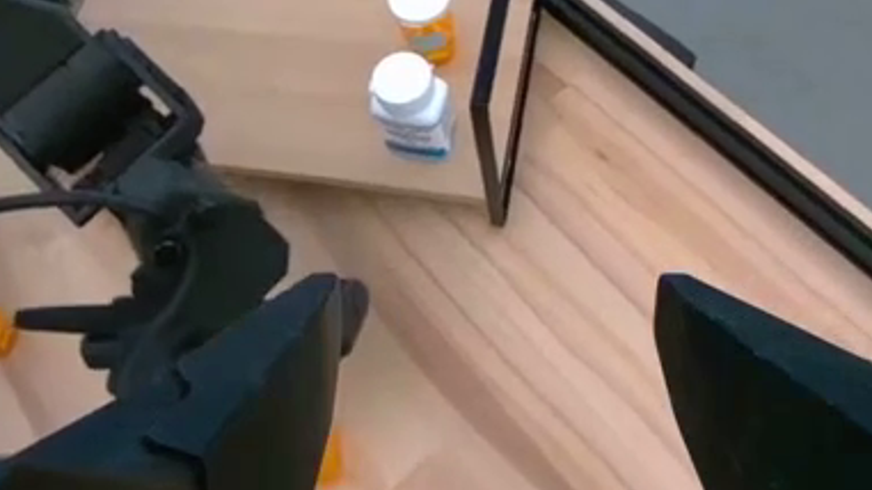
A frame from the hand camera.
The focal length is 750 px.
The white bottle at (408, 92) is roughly 5.2cm across.
